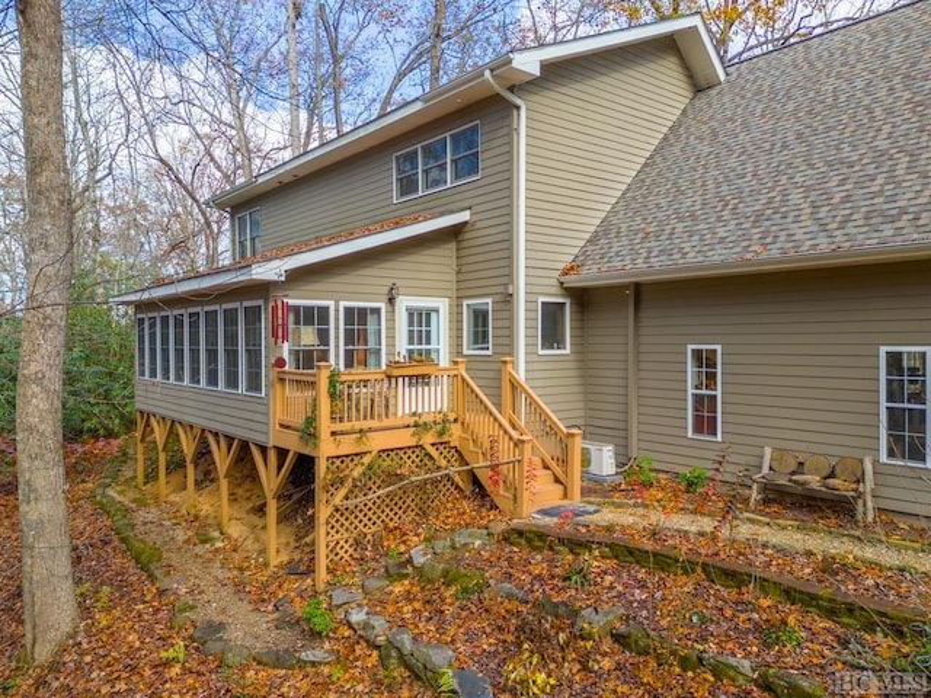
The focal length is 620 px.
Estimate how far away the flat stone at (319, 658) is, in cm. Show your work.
Opposite edges: (298, 657), (335, 657)
True size: about 35.0 cm
Size in the image = 335 - 298 = 37 px
Depth = focal length * true size / size in the image = 620 * 35.0 / 37 = 586.5 cm
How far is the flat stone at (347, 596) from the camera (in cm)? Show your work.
Opposite edges: (329, 599), (361, 595)
True size: about 35.9 cm
Size in the image = sqrt((361 - 329)^2 + (599 - 595)^2) = 32 px
Depth = focal length * true size / size in the image = 620 * 35.9 / 32 = 695.6 cm
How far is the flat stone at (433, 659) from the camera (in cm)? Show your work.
Opposite edges: (411, 653), (455, 655)
True size: about 37.4 cm
Size in the image = sqrt((455 - 411)^2 + (655 - 653)^2) = 44 px
Depth = focal length * true size / size in the image = 620 * 37.4 / 44 = 527.0 cm
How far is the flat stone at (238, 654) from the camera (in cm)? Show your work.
Opposite edges: (223, 655), (250, 655)
True size: about 28.0 cm
Size in the image = 250 - 223 = 27 px
Depth = focal length * true size / size in the image = 620 * 28.0 / 27 = 643.0 cm
